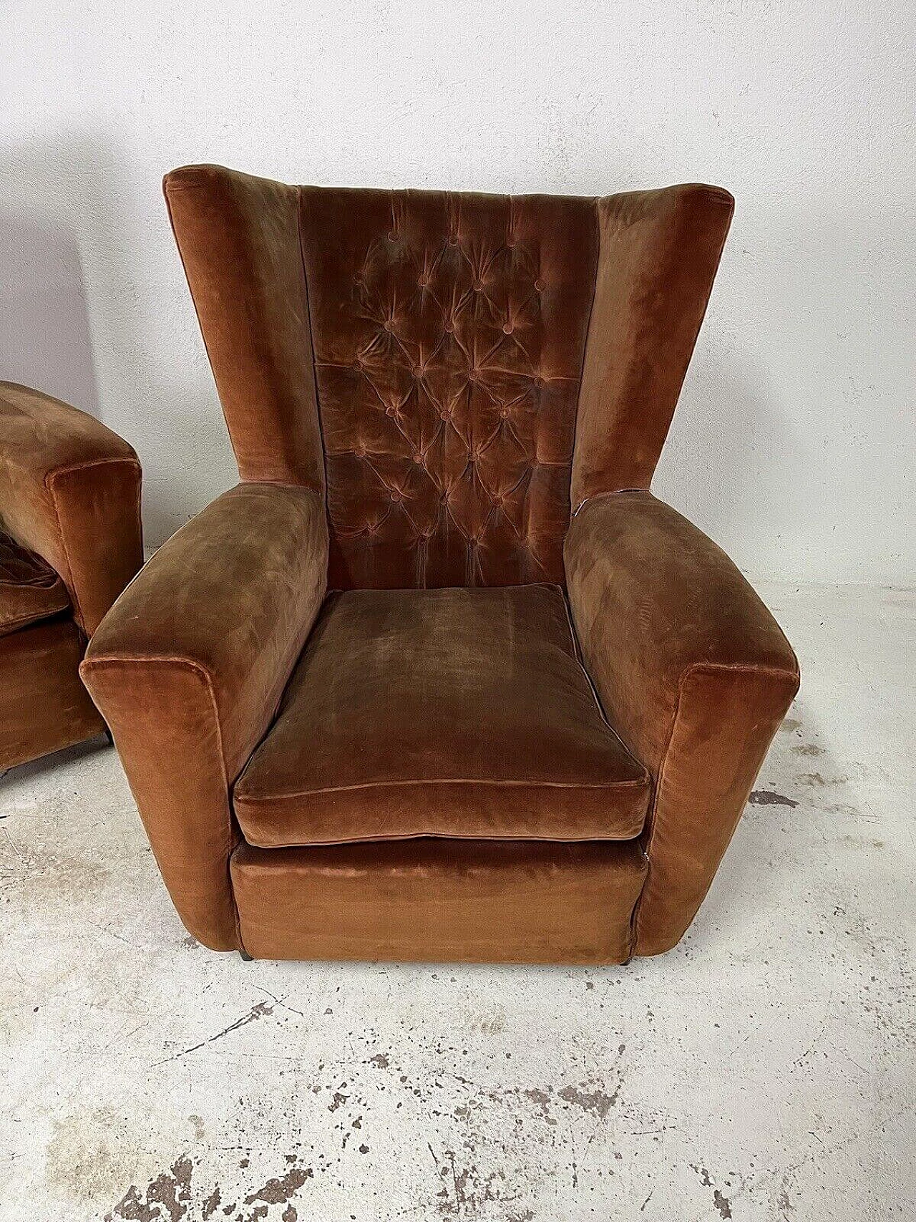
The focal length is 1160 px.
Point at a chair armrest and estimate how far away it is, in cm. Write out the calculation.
Pixel: (678, 686)
Endpoints: (645, 492), (678, 938)
Size in pixels = sqrt((678 - 645)**2 + (938 - 492)**2) = 447 px
Real size ~ 55.1 cm
Distance from the camera = focal length * real size / size in pixels = 1160 * 55.1 / 447 = 143.0 cm
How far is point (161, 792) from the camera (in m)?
1.39
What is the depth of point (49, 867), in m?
1.76
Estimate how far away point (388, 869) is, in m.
1.45
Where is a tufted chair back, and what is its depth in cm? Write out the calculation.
Pixel: (444, 357)
Endpoints: (204, 333), (683, 371)
Size in pixels = sqrt((683 - 204)**2 + (371 - 333)**2) = 481 px
Real size ~ 76.2 cm
Distance from the camera = focal length * real size / size in pixels = 1160 * 76.2 / 481 = 183.8 cm
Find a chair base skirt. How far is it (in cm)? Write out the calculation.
Pixel: (440, 900)
Endpoints: (238, 903), (637, 896)
Size in pixels = sqrt((637 - 238)**2 + (903 - 896)**2) = 399 px
Real size ~ 50.7 cm
Distance from the camera = focal length * real size / size in pixels = 1160 * 50.7 / 399 = 147.4 cm
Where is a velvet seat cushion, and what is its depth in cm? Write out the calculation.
Pixel: (442, 729)
Endpoints: (266, 736), (607, 725)
Size in pixels = sqrt((607 - 266)**2 + (736 - 725)**2) = 341 px
Real size ~ 42.4 cm
Distance from the camera = focal length * real size / size in pixels = 1160 * 42.4 / 341 = 144.2 cm
